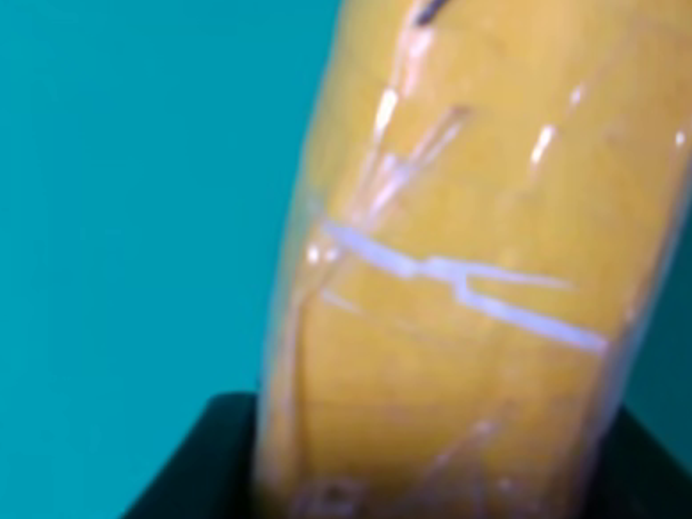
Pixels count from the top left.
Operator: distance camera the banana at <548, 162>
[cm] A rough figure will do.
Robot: Approximately 8 cm.
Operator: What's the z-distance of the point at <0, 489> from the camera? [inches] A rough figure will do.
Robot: Approximately 10 in.
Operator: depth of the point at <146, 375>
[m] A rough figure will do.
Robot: Approximately 0.24 m.
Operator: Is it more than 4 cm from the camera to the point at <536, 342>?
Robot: Yes.
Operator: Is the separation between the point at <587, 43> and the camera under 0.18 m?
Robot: Yes.
